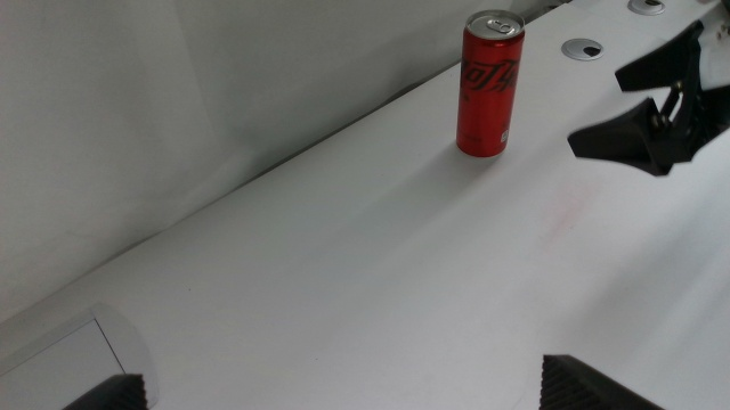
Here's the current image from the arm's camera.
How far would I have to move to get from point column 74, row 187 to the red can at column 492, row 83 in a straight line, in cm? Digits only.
36.9
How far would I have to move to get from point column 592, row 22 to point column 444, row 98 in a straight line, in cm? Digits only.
23.5
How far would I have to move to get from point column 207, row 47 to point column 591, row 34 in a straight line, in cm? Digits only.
46.9
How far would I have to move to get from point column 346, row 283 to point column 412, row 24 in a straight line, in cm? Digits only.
32.6
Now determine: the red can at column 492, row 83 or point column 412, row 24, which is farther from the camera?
point column 412, row 24
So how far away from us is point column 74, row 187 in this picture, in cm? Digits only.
42.2
